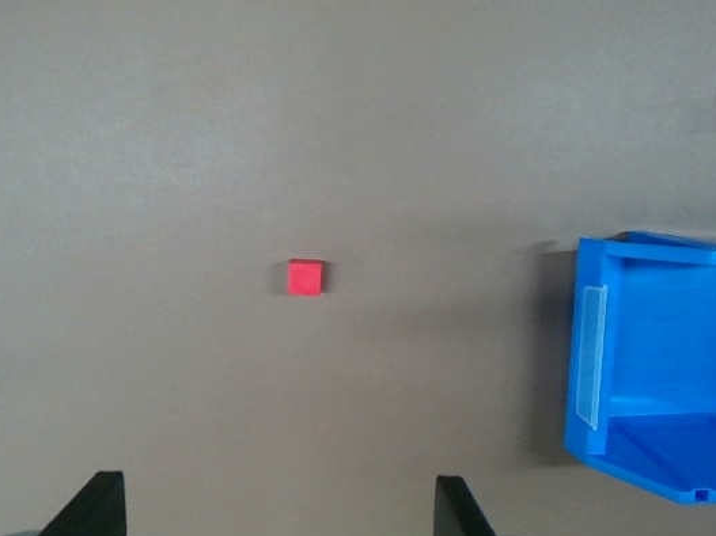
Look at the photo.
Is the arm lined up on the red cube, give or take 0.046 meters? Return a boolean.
false
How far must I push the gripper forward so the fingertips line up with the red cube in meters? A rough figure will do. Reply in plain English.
To be level with the red cube, the gripper must still advance 0.41 meters.
